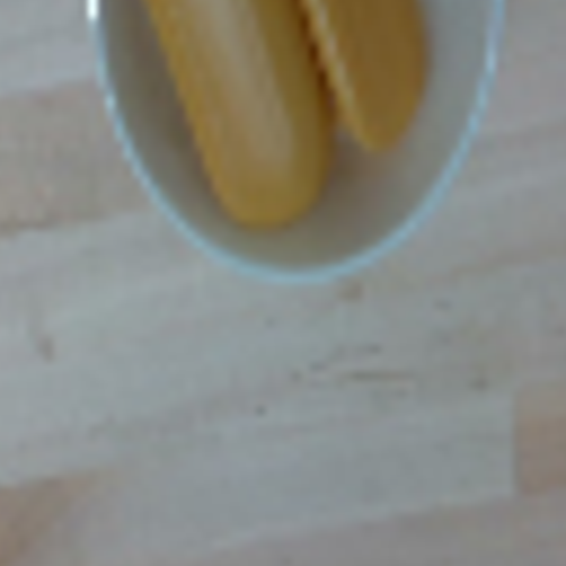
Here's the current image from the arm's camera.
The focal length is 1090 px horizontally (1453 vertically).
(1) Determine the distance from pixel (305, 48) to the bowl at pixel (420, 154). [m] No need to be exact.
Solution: approx. 0.04 metres
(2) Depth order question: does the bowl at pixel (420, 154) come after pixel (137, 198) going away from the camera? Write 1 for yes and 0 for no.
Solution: 0
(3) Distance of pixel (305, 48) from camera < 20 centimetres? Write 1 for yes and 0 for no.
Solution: 0
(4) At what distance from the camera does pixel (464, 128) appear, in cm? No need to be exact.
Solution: approx. 30 centimetres
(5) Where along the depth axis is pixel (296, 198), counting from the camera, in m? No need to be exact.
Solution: approx. 0.32 metres
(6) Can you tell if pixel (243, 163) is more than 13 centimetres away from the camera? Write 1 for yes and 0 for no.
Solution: 1
